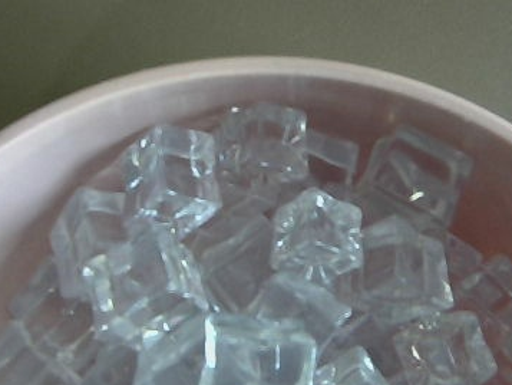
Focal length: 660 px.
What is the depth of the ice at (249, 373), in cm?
15.7
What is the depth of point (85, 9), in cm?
23.1
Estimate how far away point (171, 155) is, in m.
0.18
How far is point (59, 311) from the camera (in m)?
0.19
